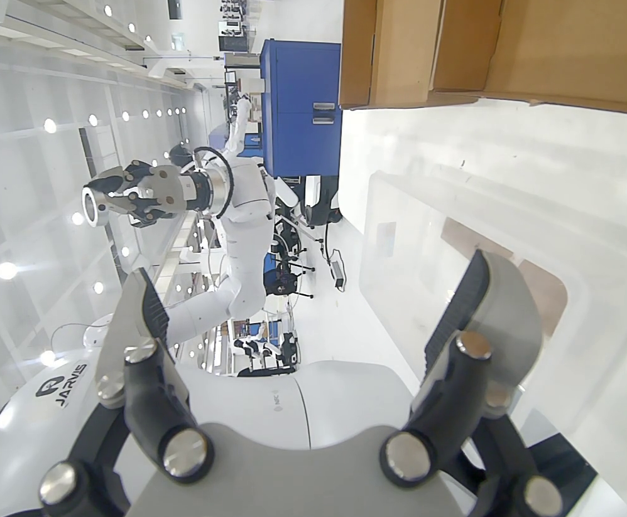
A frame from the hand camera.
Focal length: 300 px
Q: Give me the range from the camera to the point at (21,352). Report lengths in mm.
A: Depth: 3463 millimetres.
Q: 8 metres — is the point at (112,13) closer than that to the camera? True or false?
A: true
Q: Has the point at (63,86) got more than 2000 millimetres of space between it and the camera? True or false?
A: true
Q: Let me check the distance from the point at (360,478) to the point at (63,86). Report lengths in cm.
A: roughly 657.1 centimetres
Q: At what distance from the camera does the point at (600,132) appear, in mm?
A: It's 237 millimetres away.
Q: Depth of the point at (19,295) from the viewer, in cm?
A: Close to 349.5 centimetres.
